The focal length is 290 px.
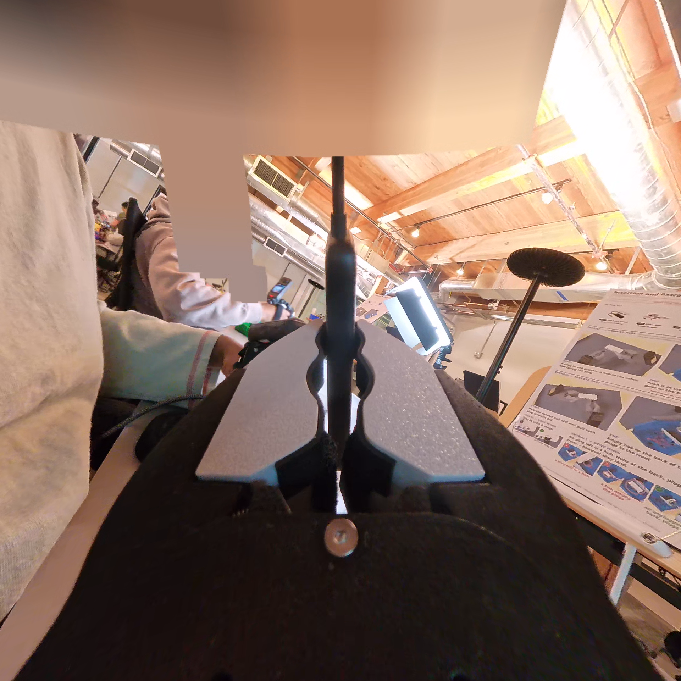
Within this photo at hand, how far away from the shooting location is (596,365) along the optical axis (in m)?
0.54

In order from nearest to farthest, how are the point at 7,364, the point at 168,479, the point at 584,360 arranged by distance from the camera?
the point at 168,479 < the point at 7,364 < the point at 584,360

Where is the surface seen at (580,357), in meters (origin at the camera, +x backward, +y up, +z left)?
(-0.570, -0.034, -0.480)

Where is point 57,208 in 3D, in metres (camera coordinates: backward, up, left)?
(-0.201, 0.093, 0.199)

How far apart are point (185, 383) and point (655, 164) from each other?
2.72 m

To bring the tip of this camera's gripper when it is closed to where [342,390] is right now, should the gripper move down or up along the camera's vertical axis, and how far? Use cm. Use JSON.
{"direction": "down", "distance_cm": 2.9}

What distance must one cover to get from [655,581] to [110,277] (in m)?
5.12

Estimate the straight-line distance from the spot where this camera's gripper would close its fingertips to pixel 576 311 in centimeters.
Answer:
576.2

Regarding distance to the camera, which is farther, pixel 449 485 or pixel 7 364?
pixel 7 364

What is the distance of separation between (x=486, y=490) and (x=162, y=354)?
1.292 feet

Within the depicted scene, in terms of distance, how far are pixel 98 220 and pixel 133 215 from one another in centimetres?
383.1

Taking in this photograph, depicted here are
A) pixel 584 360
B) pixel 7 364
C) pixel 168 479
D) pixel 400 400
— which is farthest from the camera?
pixel 584 360

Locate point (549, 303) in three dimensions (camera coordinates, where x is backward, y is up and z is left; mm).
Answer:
(-4911, 631, -3594)

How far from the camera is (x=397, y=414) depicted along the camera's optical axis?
0.08 metres

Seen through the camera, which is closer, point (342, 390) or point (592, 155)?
point (342, 390)

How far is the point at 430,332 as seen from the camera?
1000 mm

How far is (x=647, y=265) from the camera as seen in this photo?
118.31 inches

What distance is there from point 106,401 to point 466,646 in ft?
1.44

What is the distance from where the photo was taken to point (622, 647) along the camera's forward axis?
42 mm

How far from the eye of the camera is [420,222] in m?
4.74

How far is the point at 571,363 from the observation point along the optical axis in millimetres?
575

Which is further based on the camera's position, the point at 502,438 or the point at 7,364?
the point at 7,364

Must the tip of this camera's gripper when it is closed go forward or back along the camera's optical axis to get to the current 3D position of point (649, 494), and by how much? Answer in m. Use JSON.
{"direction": "forward", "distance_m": 0.240}

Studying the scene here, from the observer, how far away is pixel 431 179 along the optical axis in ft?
12.20

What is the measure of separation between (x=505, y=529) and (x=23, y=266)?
10.31 inches

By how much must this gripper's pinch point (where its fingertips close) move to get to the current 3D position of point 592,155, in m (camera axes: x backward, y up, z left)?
(-1.601, 1.119, -1.540)

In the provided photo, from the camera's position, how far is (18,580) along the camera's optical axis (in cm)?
14.3
